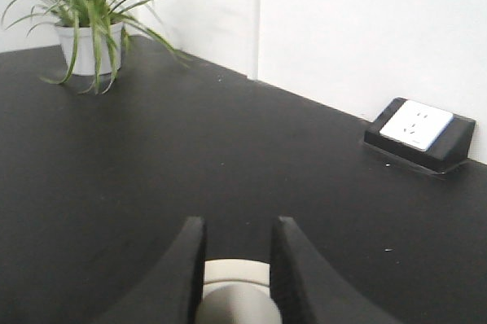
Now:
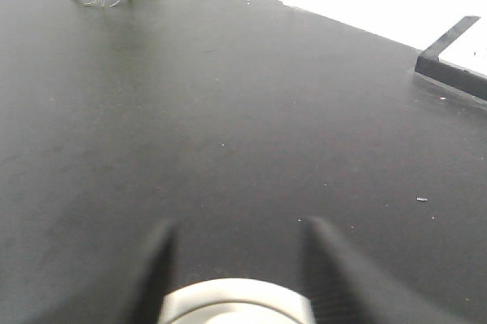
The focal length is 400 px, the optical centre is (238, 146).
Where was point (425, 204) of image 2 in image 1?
[391, 253]
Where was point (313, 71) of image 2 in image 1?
[291, 148]
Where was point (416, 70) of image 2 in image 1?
[365, 141]
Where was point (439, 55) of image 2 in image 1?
[380, 131]
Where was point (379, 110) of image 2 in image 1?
[347, 180]
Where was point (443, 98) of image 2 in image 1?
[388, 165]
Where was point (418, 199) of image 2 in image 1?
[386, 250]
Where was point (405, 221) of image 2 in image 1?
[382, 267]
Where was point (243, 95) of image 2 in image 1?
[247, 176]
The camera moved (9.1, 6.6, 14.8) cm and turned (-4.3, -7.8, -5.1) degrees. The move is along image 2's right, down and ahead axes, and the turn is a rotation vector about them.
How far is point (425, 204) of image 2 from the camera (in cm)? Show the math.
In image 1: (391, 253)
Lens distortion: small
With the camera's turn undone = (391, 253) rotated by (4.3, 7.8, 5.1) degrees = (444, 243)
Shift in y = 243 - 204 = 39 px
Pixels from centre = 243 - 146 = 97 px
Depth = (focal length * move down - pixels from centre * move ahead) / shift = (400 * 6.6 - 97 * 14.8) / 39 = (2640 - 1435.6) / 39 = 1204.4 / 39 = 30.9 cm
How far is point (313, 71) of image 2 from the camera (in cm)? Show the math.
In image 1: (291, 148)
Lens distortion: small
With the camera's turn undone = (291, 148) rotated by (4.3, 7.8, 5.1) degrees = (349, 125)
Shift in y = 125 - 71 = 54 px
Pixels from centre = 125 - 146 = -21 px
Depth = (focal length * move down - pixels from centre * move ahead) / shift = (400 * 6.6 - (-21) * 14.8) / 54 = (2640 - (-310.8)) / 54 = 2950.8 / 54 = 54.6 cm
